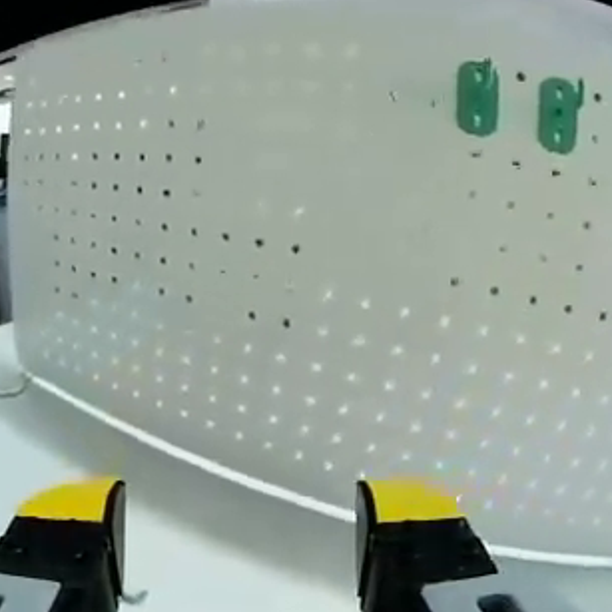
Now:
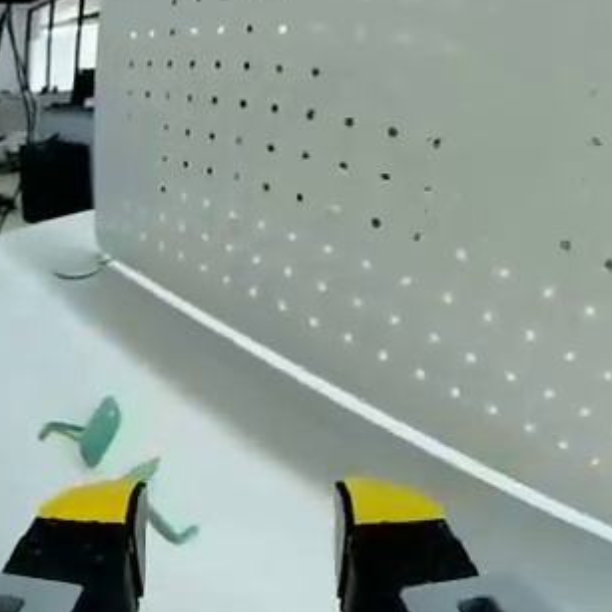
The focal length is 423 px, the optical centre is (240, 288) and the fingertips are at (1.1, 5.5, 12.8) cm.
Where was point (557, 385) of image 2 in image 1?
[456, 428]
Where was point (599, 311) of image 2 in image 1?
[480, 367]
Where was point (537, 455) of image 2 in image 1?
[450, 486]
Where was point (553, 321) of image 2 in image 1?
[443, 379]
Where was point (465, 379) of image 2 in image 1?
[376, 437]
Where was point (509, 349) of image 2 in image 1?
[410, 406]
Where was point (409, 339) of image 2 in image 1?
[323, 413]
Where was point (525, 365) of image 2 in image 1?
[425, 416]
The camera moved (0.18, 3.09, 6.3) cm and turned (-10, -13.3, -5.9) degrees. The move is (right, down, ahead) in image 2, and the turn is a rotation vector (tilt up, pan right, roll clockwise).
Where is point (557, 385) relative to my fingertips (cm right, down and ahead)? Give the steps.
Same point in image 1: (456, 428)
Lens distortion: too large to triangulate
Estimated depth ~ 17.3 cm
Right of the camera ~ 16.8 cm
Down from the camera ~ 5.2 cm
From the fingertips = (right, down, depth) - fingertips = (16.8, 5.2, 17.3) - (1.1, 5.5, 12.8) = (15.7, -0.3, 4.5) cm
Between the fingers? no
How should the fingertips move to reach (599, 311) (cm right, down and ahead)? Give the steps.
Same point in image 1: (480, 367)
Lens distortion: too large to triangulate
Estimated depth ~ 15.0 cm
Right of the camera ~ 17.5 cm
Down from the camera ~ 1.1 cm
From the fingertips = (right, down, depth) - fingertips = (17.5, 1.1, 15.0) - (1.1, 5.5, 12.8) = (16.4, -4.4, 2.2) cm
Between the fingers? no
